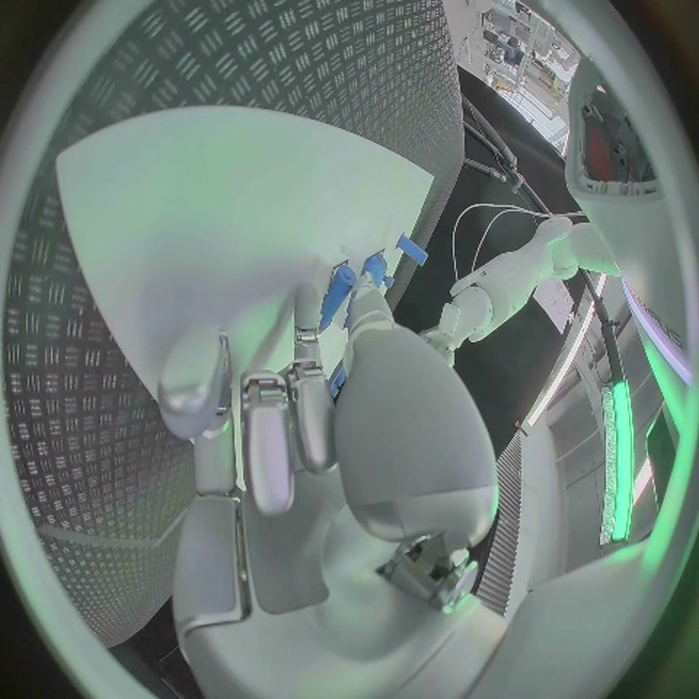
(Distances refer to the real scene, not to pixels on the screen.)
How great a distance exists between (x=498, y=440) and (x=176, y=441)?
4.670 feet

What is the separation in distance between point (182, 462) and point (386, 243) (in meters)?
0.267

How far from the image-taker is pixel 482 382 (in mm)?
939

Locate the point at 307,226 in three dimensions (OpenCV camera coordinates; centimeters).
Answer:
(-1.9, -5.4, 9.9)

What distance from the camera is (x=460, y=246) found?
64.3cm

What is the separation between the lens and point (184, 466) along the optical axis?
107mm

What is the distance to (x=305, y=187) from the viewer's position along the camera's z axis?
81 millimetres

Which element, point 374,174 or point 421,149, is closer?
point 374,174

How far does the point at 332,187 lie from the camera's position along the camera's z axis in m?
0.096

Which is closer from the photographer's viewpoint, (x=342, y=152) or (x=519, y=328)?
(x=342, y=152)

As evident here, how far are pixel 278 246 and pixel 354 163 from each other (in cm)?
6.4

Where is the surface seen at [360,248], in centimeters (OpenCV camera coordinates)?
(1.6, -7.2, 16.6)

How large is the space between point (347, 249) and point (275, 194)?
0.281 feet

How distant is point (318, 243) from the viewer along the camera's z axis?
4.52 inches

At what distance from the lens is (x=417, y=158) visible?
0.555 feet

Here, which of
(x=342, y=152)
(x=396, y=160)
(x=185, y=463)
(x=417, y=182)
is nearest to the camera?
(x=342, y=152)

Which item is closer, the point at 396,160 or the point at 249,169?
the point at 249,169

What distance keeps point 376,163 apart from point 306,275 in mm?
84

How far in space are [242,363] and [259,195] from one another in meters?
0.078

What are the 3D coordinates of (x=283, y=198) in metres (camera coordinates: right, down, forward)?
(-0.026, -0.053, 0.075)

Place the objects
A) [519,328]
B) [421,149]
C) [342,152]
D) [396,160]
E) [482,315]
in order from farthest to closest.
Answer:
1. [519,328]
2. [482,315]
3. [421,149]
4. [396,160]
5. [342,152]

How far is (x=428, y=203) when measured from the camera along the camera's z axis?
328mm

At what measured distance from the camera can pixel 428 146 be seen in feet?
0.579
